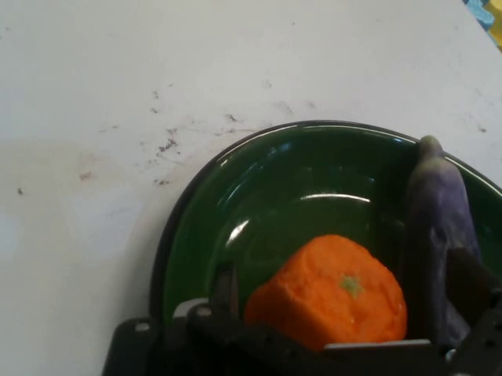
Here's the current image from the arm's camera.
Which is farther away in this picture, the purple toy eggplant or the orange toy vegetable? purple toy eggplant
